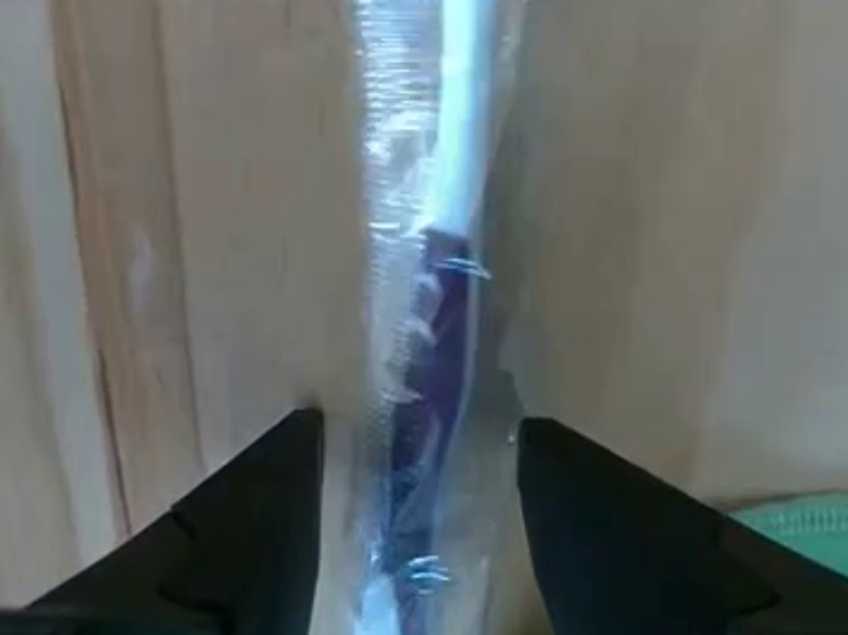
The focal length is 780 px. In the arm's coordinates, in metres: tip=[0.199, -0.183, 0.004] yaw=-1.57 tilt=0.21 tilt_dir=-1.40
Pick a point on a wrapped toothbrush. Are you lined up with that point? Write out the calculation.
Wrapped toothbrush: at (420, 346)
Going straight down, the gripper lands at: (416, 458)
Gap right in the image ≈ 0.000 m
Gap up in the image ≈ 0.018 m
Image right, in the arm's axes = (cos(yaw), sin(yaw)) = (cos(-1.57), sin(-1.57)) = (0.001, -1.000)
Image up, in the arm's axes = (-sin(yaw), cos(yaw)) = (1.000, 0.001)
Move = gap right * image right + gap up * image up = 0.000 * (0.001, -1.000) + 0.018 * (1.000, 0.001) = (0.018, 0.000) m
Target = tip + move = (0.199, -0.183) + (0.018, 0.000) = (0.217, -0.183) m
Distance to move = sqrt(0.018^2 + 0.000^2) = 0.018 m
Lined up (within 0.02 m)? 0.018 < 0.02, so yes
